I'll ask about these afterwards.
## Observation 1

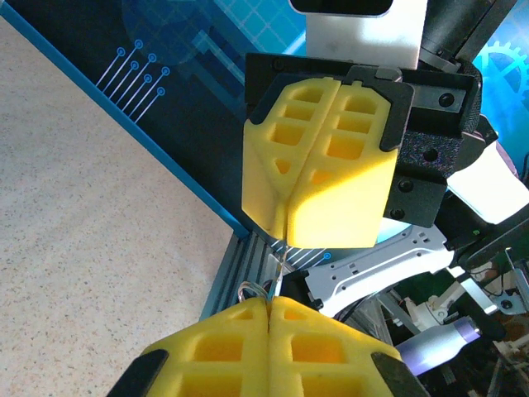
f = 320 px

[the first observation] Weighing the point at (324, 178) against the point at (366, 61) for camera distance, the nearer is the point at (324, 178).
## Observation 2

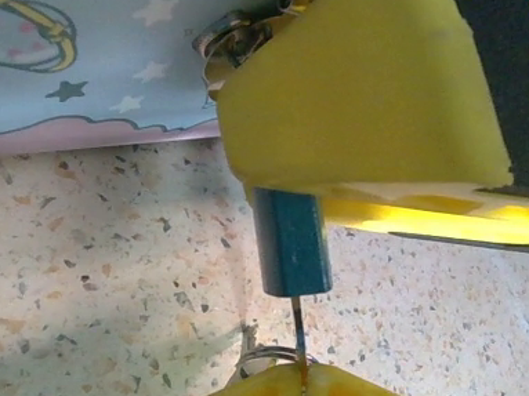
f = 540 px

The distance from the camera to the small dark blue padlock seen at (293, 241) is 8.4 cm.
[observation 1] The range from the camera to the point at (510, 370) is 304.3 cm.
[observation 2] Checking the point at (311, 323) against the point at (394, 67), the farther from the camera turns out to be the point at (311, 323).
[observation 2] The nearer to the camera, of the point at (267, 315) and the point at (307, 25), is the point at (307, 25).
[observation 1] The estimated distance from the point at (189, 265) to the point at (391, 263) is 31.4 cm.
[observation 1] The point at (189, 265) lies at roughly 53.2 cm from the camera.
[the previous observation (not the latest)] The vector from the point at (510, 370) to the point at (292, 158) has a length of 411.3 cm.
